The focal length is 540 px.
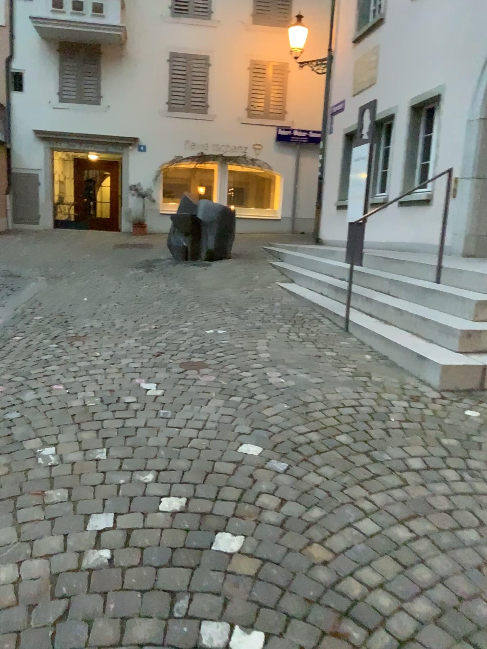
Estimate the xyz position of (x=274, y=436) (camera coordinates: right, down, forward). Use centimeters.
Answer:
(16, 62, 282)

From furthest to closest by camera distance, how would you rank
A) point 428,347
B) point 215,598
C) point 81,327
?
point 81,327, point 428,347, point 215,598

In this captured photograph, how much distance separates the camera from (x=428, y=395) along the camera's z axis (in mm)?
3434

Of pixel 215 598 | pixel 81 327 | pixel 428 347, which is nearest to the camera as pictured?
pixel 215 598

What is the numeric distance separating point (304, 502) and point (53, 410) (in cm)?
155

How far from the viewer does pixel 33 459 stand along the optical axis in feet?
8.11

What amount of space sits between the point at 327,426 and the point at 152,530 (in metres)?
1.26

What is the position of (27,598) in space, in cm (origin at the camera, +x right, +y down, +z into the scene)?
(-66, 87, 166)

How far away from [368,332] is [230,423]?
2.11 metres

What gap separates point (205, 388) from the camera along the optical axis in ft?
11.3

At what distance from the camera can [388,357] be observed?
4168mm

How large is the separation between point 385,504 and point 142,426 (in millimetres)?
1317

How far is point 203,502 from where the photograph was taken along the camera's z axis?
2.22m

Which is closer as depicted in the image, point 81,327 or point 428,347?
point 428,347

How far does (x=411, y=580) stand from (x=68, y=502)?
1315 mm

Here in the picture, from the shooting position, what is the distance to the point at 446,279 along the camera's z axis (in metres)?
4.71

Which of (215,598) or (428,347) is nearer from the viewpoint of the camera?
(215,598)

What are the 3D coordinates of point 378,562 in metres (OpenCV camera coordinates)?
(0.47, 0.86, 1.88)

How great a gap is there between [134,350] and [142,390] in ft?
2.86

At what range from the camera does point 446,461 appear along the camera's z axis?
2.59 m

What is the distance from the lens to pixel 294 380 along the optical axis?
3.65m

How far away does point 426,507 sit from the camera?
2.22 m
